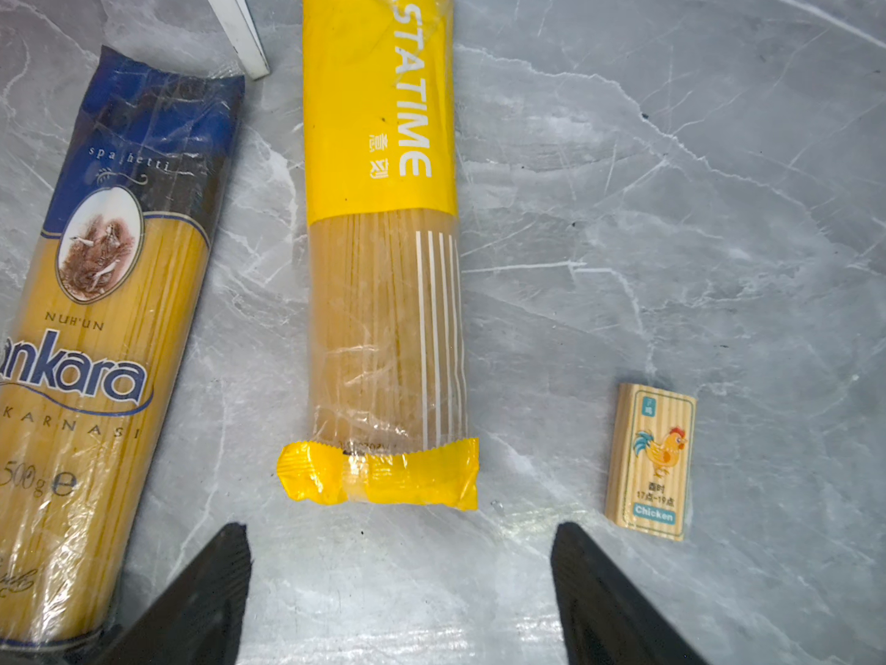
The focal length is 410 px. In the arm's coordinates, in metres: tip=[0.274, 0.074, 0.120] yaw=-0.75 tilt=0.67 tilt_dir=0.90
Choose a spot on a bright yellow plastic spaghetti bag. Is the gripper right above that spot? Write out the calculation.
Bright yellow plastic spaghetti bag: pixel (390, 449)
Going straight down, the gripper lands at: (414, 480)
Gap right in the image: about -0.009 m
Gap up in the image: about 0.012 m
Image right, in the arm's axes = (cos(yaw), sin(yaw)) = (cos(-0.75), sin(-0.75)) = (0.732, -0.682)
Image up, in the arm's axes = (-sin(yaw), cos(yaw)) = (0.682, 0.732)
Move = gap right * image right + gap up * image up = -0.009 * (0.732, -0.682) + 0.012 * (0.682, 0.732) = (0.002, 0.015) m
New position = tip + move = (0.274, 0.074) + (0.002, 0.015) = (0.276, 0.089) m
Distance to move = sqrt(0.002^2 + 0.015^2) = 0.015 m
Lined up (within 0.02 m)? 0.015 < 0.02, so yes
